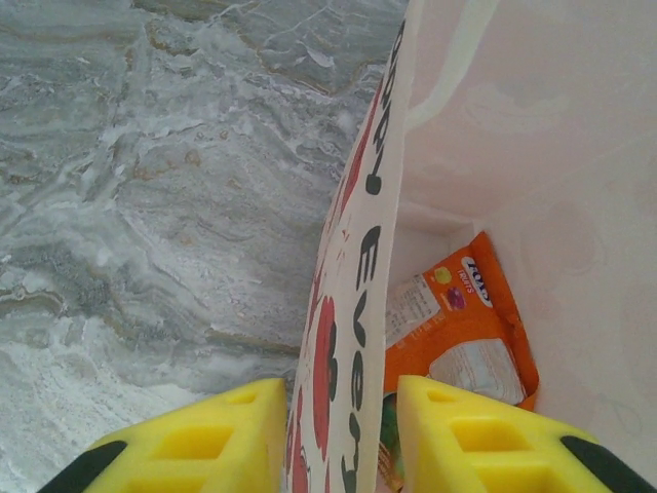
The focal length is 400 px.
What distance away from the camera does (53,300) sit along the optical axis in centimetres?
31.2

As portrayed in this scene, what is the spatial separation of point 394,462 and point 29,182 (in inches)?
14.13

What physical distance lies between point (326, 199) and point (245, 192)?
0.07 meters

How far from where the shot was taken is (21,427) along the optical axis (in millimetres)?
290

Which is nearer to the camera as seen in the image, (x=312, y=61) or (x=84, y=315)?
(x=84, y=315)

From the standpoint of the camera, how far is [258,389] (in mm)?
83

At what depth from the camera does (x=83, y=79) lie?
0.36 meters

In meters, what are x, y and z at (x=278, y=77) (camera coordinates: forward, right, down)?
(0.377, -0.052, -0.159)

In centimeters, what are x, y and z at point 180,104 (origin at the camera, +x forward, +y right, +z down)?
(36.0, -13.8, -12.8)

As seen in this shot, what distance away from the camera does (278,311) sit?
32.9cm

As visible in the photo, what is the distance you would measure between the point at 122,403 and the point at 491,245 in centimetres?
29.9

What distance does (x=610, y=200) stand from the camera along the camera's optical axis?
7.77 inches

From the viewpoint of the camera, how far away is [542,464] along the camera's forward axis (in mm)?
56

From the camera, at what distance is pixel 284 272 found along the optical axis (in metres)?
0.34

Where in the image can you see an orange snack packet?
(462, 329)

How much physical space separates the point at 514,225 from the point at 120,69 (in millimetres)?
360

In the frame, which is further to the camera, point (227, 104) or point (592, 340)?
point (227, 104)

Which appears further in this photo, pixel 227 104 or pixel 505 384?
pixel 227 104
